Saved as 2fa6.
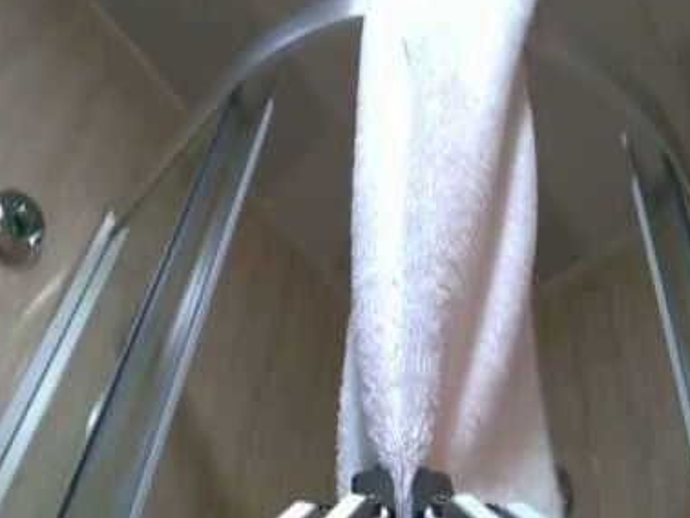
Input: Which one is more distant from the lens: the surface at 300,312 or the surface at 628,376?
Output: The surface at 300,312.
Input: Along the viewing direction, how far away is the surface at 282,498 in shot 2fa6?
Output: 4.0 feet.
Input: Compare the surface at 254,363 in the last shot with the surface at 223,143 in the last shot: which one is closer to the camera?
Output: The surface at 223,143 in the last shot.
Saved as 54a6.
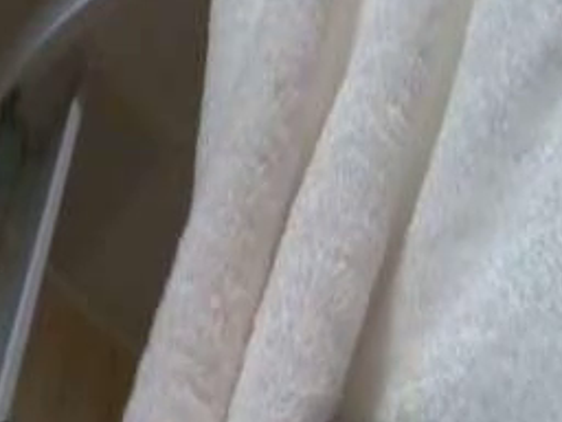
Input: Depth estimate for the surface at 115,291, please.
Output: 3.6 feet.
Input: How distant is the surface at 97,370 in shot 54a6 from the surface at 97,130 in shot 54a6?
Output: 1.0 feet.
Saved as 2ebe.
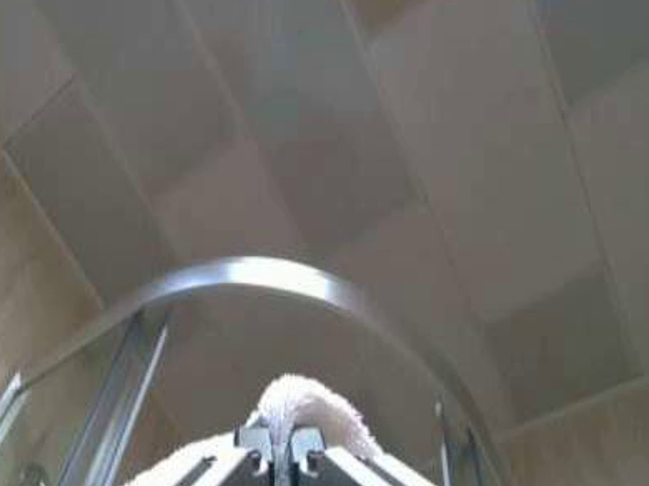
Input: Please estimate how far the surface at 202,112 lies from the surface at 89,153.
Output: 1.0 feet.
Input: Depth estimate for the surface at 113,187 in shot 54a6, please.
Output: 3.4 feet.
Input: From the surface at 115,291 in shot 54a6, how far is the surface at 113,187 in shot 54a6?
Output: 0.5 feet.
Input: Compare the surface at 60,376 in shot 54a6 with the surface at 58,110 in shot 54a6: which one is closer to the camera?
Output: The surface at 58,110 in shot 54a6.
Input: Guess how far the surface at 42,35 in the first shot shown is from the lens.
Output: 3.9 feet.
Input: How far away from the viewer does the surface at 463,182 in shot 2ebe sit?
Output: 4.1 feet.
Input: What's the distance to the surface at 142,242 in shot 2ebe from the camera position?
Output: 4.5 feet.
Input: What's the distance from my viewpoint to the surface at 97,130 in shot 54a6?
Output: 3.2 feet.
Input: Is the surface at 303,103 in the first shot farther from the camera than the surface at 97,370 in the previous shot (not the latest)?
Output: Yes.
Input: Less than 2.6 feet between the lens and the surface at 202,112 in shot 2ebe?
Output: No.
